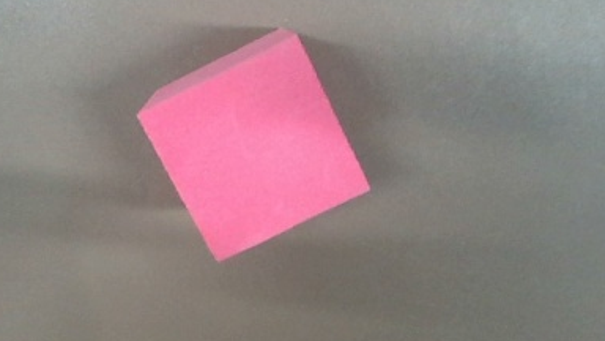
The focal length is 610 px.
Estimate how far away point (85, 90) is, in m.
0.259
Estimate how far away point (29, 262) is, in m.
0.276
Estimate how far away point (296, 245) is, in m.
0.276
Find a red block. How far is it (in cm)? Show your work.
Location: (249, 139)
Edges: (173, 182), (329, 107)
Apparent span = sqrt((329 - 173)^2 + (182 - 107)^2) = 173 px
Real span: about 5.8 cm
Depth = focal length * real span / apparent span = 610 * 5.8 / 173 = 20.5 cm
